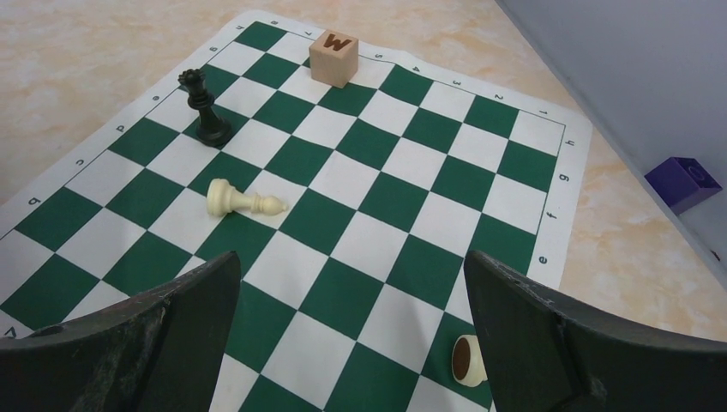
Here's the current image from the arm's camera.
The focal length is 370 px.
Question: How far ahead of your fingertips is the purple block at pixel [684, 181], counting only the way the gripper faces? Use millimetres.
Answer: 109 millimetres

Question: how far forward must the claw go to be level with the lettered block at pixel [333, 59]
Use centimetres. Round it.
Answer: 20 centimetres

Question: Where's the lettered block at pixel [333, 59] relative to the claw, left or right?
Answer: Left

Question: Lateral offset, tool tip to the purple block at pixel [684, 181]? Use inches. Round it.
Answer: 10 inches to the right

